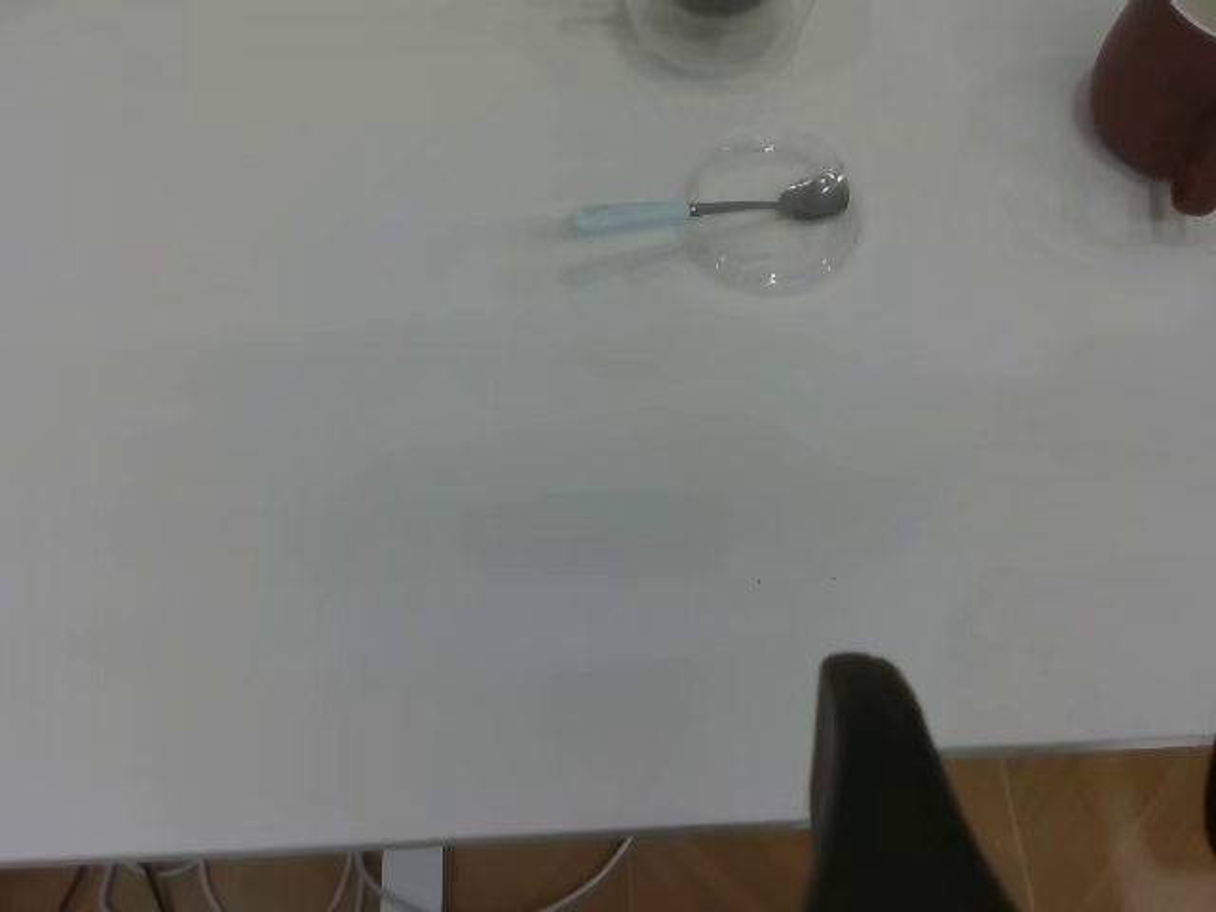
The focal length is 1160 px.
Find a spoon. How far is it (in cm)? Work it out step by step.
Pixel: (817, 198)
Endpoints: (575, 231), (848, 193)
Size in the image = √((848 − 575)² + (231 − 193)²) = 276 px
Real size ≈ 13.2 cm
Distance from the camera = focal length × real size / size in the image = 1160 × 13.2 / 276 = 55.5 cm
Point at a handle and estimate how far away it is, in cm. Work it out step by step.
Pixel: (622, 217)
Endpoints: (570, 222), (688, 212)
Size in the image = √((688 − 570)² + (222 − 212)²) = 118 px
Real size ≈ 5.7 cm
Distance from the camera = focal length × real size / size in the image = 1160 × 5.7 / 118 = 56.0 cm
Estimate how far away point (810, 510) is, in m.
0.499
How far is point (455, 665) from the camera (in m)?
0.470
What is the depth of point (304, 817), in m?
0.445
